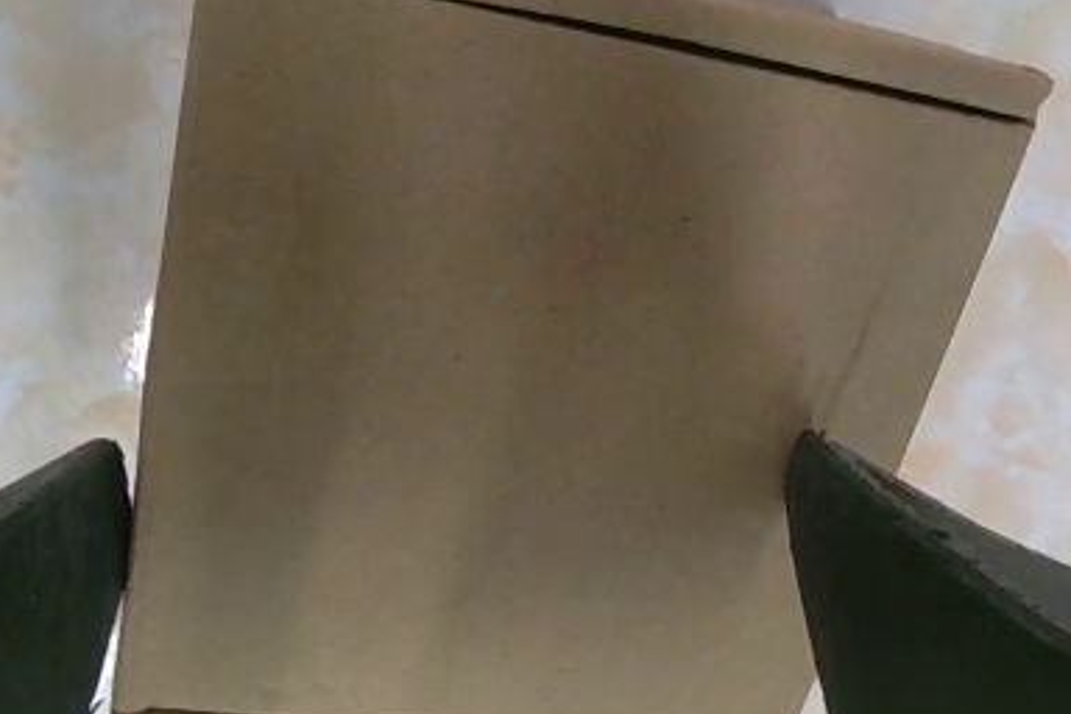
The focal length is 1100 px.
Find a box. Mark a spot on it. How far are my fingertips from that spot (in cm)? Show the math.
Where the fingertips would meet: pixel (463, 462), depth ≈ 14.9 cm
Box: pixel (542, 232), depth ≈ 13.0 cm
Ahead = object depth − fingertip depth = 13.0 − 14.9 = -1.9 cm
Right of the fingertips ≈ 1.0 cm
Down from the fingertips ≈ -3.0 cm
Straight-line distance = √(ahead² + right² + down²) = √((-1.9)² + 1.0² + (-3.0)²) = 3.7 cm
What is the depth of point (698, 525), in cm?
15.0
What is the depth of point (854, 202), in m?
0.134
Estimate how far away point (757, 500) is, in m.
0.150
